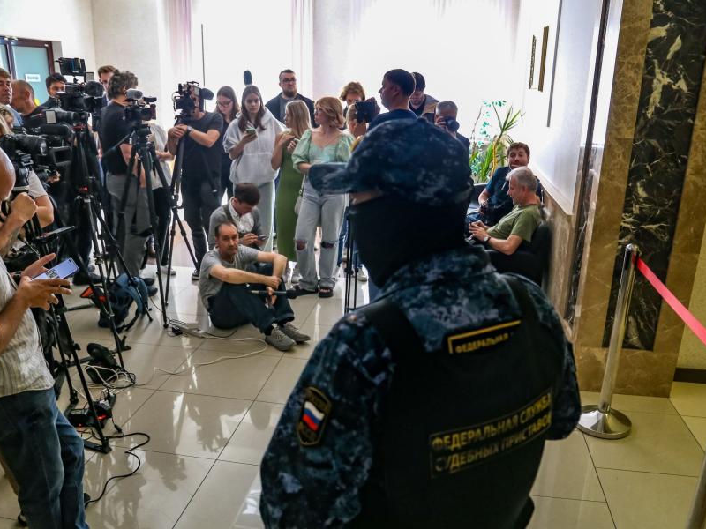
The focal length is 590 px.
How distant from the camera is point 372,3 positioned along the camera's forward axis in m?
7.95

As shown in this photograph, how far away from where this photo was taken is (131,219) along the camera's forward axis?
4.31 meters

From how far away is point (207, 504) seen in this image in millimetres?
2263

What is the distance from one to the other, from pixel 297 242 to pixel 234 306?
0.90m

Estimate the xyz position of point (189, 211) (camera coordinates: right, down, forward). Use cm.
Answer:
(-133, -43, 474)

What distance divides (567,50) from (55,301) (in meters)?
3.78

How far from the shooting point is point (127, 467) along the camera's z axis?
8.13ft

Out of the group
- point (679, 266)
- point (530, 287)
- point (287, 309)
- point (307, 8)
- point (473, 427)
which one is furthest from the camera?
point (307, 8)

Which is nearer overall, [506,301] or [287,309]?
[506,301]

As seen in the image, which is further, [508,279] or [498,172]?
[498,172]

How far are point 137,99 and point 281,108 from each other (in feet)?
7.20

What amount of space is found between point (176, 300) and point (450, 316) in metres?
3.85

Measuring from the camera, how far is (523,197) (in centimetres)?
384

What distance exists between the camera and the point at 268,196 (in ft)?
15.8

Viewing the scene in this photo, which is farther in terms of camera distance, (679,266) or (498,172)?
(498,172)

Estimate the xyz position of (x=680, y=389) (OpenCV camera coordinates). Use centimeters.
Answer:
(180, 69, 332)

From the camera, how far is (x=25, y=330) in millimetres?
1651

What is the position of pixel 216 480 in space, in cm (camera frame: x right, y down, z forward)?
(-56, 89, 241)

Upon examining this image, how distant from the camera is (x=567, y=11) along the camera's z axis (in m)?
4.26

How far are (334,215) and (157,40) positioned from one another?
18.1 ft

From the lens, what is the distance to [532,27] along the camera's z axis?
6344mm

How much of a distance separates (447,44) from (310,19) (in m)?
1.90

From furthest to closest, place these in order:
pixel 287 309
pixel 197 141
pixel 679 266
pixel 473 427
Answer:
pixel 197 141, pixel 287 309, pixel 679 266, pixel 473 427
